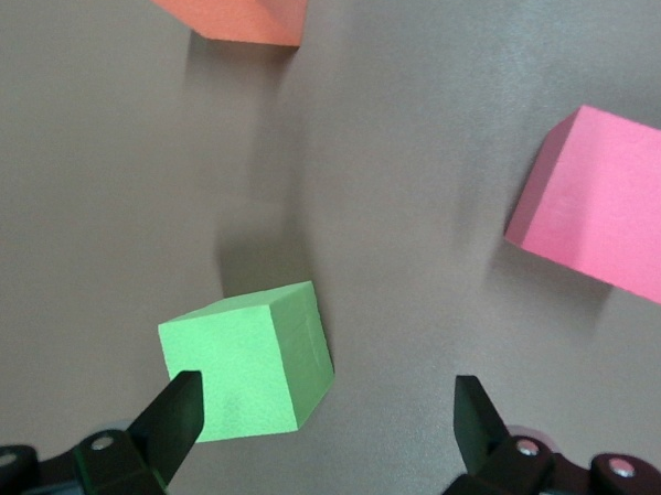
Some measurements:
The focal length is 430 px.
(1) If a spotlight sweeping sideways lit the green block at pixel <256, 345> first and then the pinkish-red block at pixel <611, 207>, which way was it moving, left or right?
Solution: right
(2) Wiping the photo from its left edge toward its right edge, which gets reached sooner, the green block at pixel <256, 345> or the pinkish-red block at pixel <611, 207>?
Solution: the green block
